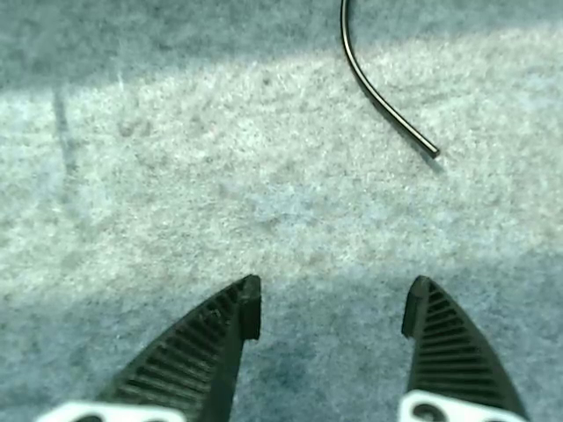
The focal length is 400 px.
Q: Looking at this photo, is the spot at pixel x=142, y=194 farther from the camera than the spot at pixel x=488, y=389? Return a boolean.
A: true
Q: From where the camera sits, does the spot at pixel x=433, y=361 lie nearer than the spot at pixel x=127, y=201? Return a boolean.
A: true
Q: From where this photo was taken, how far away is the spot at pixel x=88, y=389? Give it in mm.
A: 133 mm
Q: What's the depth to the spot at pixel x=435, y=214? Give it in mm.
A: 141 mm
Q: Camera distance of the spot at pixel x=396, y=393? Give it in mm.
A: 131 mm
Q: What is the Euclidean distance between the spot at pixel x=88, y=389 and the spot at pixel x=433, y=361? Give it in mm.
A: 112 mm
